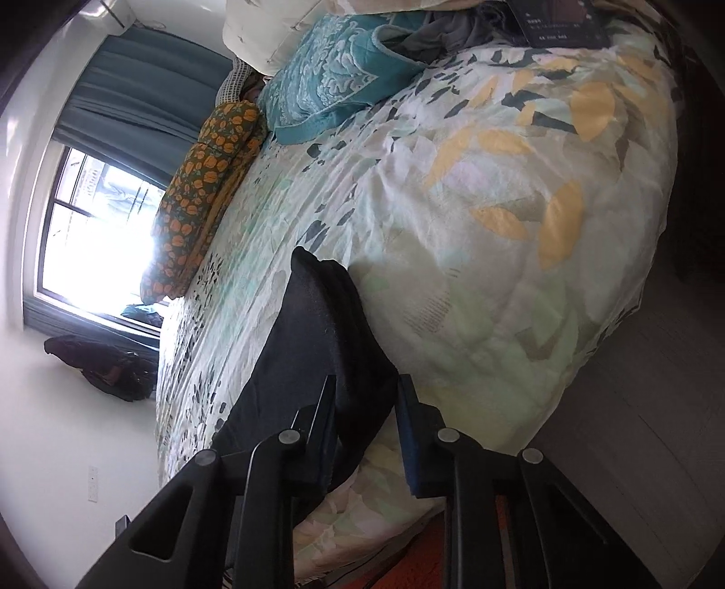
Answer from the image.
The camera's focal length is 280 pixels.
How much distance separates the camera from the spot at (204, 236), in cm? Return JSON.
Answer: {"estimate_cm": 101.3}
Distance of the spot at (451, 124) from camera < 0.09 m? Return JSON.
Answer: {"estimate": false}
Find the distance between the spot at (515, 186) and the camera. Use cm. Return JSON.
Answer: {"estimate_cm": 11.3}
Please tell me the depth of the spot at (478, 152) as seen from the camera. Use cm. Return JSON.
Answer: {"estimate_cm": 13.4}
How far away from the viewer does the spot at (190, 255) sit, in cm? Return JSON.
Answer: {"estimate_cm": 102.2}
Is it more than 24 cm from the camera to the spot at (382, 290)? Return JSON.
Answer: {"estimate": false}
